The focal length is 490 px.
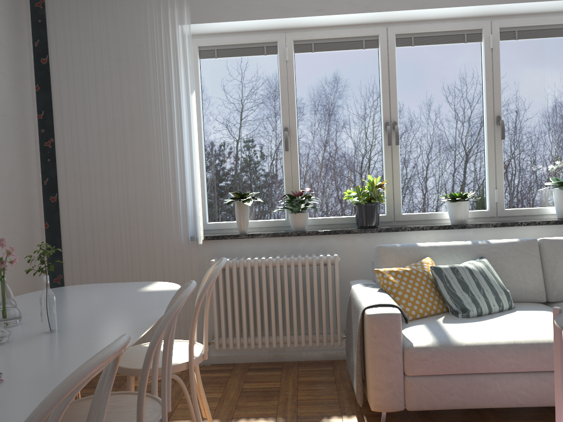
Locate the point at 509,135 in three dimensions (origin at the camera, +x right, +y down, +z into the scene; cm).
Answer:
(171, -63, 365)

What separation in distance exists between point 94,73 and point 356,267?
2298mm

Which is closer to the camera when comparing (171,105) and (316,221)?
(171,105)

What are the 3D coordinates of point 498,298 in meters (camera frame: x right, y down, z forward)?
(1.24, 0.45, 2.79)

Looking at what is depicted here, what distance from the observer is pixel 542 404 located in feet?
7.68

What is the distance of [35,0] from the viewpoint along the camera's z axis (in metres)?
3.53

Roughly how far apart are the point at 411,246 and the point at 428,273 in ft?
0.94

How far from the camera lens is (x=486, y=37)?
3.59m

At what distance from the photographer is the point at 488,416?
251 centimetres

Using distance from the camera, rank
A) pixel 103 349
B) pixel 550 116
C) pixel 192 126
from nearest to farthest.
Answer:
pixel 103 349, pixel 192 126, pixel 550 116

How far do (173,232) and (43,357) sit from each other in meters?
2.19

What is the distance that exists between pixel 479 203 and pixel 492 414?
1.66m

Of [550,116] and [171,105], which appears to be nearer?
[171,105]

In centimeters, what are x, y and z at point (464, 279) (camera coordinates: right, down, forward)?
(105, 35, 279)

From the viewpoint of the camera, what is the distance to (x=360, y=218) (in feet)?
11.5

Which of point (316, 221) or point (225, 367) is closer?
point (225, 367)

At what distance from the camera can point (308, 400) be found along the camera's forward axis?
283cm

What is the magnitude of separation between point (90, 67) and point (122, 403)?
102 inches

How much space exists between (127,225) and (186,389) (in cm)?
178

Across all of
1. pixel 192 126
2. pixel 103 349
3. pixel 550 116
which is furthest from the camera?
pixel 550 116

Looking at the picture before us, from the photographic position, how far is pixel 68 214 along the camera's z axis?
3.48m

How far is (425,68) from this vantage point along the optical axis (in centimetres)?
366

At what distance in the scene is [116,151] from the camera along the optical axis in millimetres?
3440
